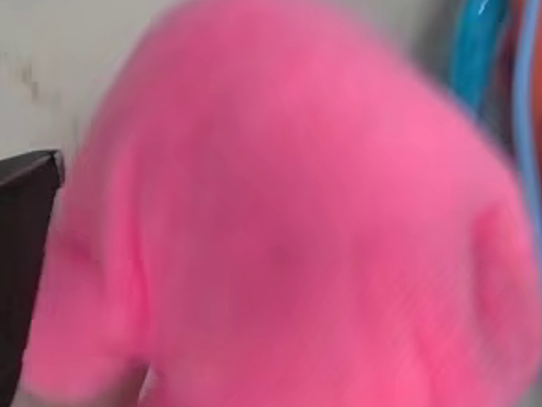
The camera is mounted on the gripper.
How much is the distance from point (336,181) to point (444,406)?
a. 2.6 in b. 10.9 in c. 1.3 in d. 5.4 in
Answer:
c
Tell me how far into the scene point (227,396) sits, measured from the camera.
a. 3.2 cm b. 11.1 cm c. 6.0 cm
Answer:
b
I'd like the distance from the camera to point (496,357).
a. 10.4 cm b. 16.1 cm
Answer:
a
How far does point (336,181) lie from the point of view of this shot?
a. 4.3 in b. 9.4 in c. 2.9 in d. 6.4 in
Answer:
a
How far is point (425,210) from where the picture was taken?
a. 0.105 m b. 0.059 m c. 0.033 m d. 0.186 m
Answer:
a
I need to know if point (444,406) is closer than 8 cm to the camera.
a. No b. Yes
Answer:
a
